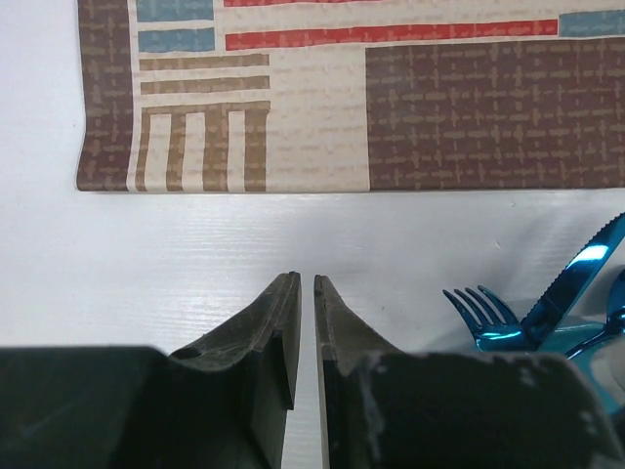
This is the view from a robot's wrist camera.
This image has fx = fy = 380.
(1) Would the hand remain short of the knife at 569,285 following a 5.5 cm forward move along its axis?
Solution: No
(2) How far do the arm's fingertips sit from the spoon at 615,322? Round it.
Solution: Around 0.21 m
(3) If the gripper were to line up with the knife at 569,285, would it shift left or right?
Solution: Right
